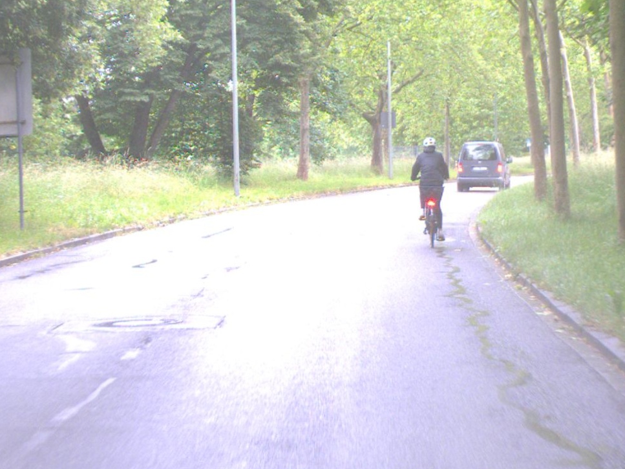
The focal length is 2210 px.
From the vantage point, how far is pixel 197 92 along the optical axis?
261 feet

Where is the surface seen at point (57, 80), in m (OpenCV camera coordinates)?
(-4.57, -2.74, 39.78)

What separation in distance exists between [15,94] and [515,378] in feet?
80.4

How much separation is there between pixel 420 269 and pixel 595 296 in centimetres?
877

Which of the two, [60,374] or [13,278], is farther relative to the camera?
[13,278]

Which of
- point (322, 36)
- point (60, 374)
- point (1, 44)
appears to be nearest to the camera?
point (60, 374)

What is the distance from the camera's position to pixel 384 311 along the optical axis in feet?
70.4

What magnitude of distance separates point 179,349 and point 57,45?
23.7 m

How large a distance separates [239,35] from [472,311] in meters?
55.7

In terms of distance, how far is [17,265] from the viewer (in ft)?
103

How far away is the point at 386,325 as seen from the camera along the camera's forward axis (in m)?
19.6

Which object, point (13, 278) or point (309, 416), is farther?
point (13, 278)

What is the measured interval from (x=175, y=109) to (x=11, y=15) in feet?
137

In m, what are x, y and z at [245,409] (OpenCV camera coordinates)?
(-0.41, 1.05, 13.52)

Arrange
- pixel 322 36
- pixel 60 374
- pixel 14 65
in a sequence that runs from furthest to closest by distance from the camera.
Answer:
pixel 322 36, pixel 14 65, pixel 60 374

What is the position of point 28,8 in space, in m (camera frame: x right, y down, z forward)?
(-4.81, -3.80, 37.54)

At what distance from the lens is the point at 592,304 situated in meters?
20.2

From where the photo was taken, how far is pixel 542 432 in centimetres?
1251

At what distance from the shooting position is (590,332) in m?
18.8

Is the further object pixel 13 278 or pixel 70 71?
pixel 70 71

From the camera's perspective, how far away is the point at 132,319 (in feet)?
67.7

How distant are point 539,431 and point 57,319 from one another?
934cm

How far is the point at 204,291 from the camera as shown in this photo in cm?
2495
